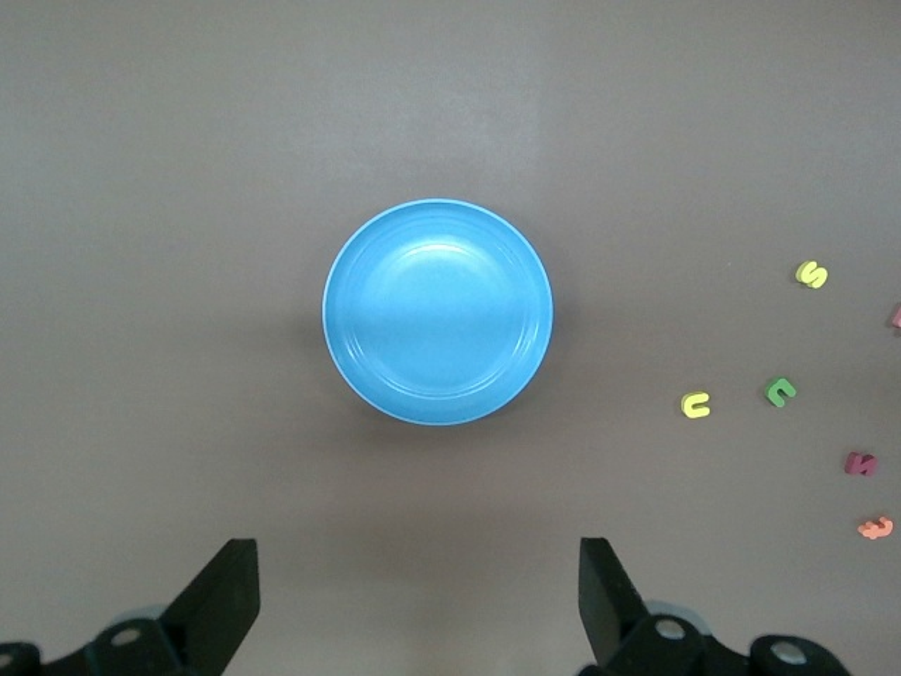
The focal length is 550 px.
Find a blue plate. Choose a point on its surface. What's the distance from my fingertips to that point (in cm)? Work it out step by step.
Where the fingertips would meet: pixel (420, 550), depth: about 16.4 cm
Blue plate: pixel (439, 306), depth: about 48.1 cm
Ahead = object depth - fingertip depth = 48.1 - 16.4 = 31.7 cm
Right of the fingertips: about -0.3 cm
Down from the fingertips: about -9.6 cm
Distance = sqrt(ahead^2 + right^2 + down^2) = sqrt(31.7^2 + (-0.3)^2 + (-9.6)^2) = 33.1 cm
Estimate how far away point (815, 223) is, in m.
0.488
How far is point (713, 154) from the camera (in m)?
0.470
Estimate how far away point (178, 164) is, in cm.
45.0
